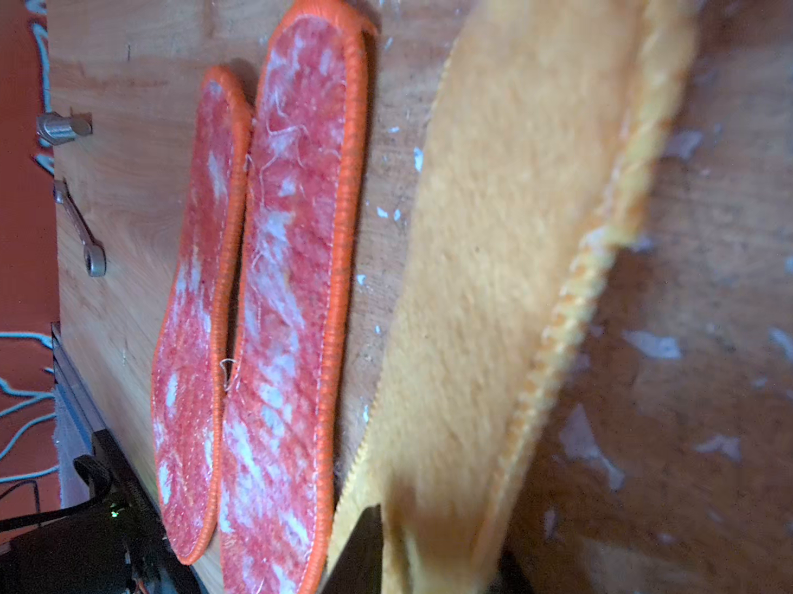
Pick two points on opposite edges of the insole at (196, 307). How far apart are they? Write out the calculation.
Real size ≈ 23.8 cm
Opposite edges: (175, 552), (217, 67)
Size in pixels = √((217 − 175)² + (552 − 67)²) = 487 px
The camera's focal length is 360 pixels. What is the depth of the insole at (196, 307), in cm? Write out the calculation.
Distance = focal length × real size ÷ size in pixels = 360 × 23.8 ÷ 487 = 17.6 cm
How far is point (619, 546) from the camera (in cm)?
7.5
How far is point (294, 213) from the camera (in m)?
0.124
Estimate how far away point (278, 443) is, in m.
0.141
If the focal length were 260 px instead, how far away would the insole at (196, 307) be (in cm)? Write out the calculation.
Distance = focal length × real size ÷ size in pixels = 260 × 23.8 ÷ 487 = 12.7 cm
